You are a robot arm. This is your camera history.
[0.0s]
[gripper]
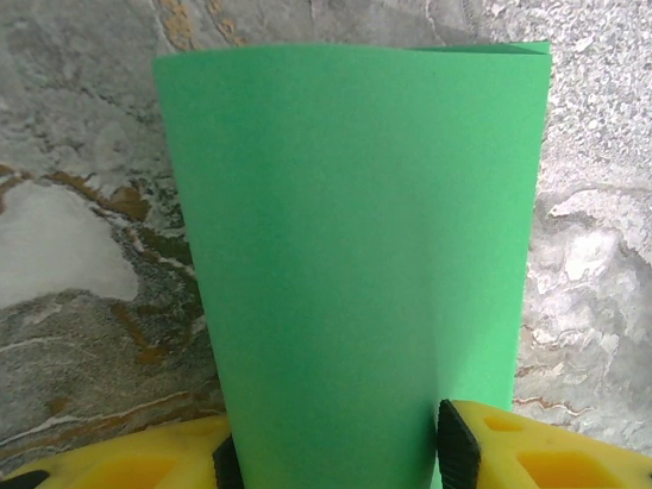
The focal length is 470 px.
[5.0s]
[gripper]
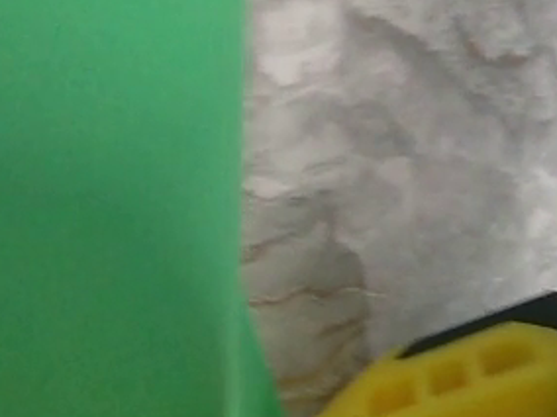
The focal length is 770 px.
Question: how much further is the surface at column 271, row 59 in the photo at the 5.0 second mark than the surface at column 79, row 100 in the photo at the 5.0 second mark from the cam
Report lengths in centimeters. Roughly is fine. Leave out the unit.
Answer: 4

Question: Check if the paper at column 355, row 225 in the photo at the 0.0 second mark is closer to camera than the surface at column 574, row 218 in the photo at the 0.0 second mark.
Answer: Yes

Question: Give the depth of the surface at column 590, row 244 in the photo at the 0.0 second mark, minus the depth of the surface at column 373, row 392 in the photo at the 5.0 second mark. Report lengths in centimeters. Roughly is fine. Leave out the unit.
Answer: -2

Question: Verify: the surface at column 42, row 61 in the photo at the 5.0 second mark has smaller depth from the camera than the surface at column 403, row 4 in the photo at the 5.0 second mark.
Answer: Yes

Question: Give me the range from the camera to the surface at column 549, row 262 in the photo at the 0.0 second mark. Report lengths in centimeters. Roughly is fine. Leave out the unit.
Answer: 12

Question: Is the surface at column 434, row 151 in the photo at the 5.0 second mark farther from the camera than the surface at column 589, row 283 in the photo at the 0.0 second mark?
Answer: Yes

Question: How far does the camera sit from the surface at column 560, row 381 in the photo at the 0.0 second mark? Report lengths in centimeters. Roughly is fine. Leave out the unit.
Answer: 15

